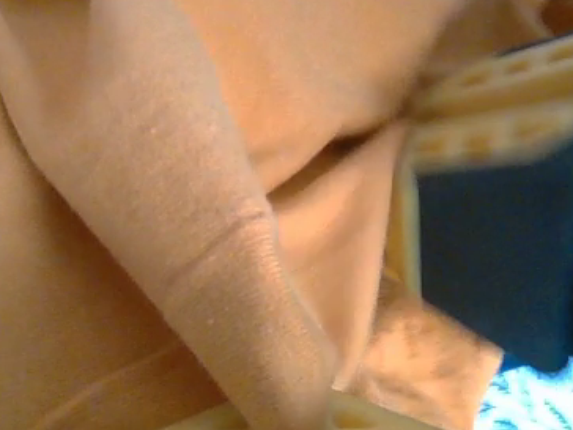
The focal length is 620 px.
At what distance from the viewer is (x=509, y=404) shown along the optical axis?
245 millimetres

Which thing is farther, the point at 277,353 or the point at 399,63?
the point at 399,63

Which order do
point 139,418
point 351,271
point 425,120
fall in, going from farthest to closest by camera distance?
1. point 425,120
2. point 351,271
3. point 139,418

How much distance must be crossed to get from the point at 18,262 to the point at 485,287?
0.094 metres

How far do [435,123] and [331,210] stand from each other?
0.036 metres

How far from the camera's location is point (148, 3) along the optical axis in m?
0.098

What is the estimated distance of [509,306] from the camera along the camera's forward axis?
0.433 feet

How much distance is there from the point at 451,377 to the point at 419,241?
5.1 cm

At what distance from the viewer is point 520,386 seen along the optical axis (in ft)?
0.823

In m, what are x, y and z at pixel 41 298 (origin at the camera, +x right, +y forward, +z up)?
(-0.042, 0.105, -0.014)

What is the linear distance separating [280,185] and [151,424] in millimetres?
53

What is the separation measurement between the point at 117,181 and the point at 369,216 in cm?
6.1

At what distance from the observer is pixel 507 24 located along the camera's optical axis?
183 mm

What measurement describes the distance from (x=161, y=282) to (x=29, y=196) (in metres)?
0.039

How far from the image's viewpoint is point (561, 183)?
0.109m

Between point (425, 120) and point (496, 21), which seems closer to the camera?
point (425, 120)

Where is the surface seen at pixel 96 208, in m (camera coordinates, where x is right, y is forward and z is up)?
(-0.027, 0.088, 0.001)

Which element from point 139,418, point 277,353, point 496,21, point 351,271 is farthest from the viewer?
point 496,21

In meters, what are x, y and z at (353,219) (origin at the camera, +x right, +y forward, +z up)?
(0.014, 0.129, -0.001)

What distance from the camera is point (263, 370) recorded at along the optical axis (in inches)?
2.90

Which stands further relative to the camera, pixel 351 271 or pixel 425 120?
pixel 425 120

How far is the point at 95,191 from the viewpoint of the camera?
0.088 m

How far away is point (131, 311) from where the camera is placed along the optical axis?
0.354ft
